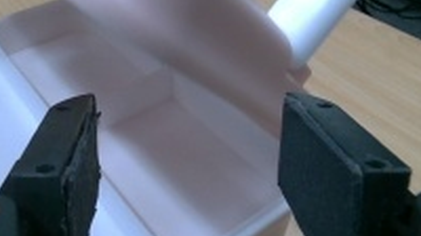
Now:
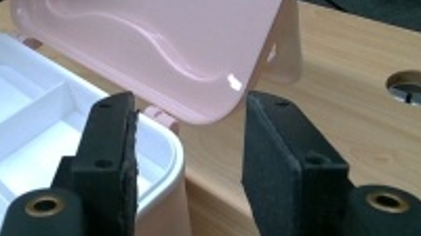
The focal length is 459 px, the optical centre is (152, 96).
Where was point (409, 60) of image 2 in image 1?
out of view
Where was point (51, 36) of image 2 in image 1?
hidden
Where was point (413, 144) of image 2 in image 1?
out of view
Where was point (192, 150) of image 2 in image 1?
hidden
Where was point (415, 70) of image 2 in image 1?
out of view
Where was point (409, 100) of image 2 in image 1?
out of view
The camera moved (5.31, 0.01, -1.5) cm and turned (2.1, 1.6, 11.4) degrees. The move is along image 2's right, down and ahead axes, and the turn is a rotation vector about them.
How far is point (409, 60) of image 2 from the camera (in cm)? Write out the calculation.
In image 1: out of view, so can't triangulate
Depth ≈ 43.6 cm
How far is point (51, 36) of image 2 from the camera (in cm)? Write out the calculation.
In image 1: hidden, so can't triangulate
Depth ≈ 34.6 cm
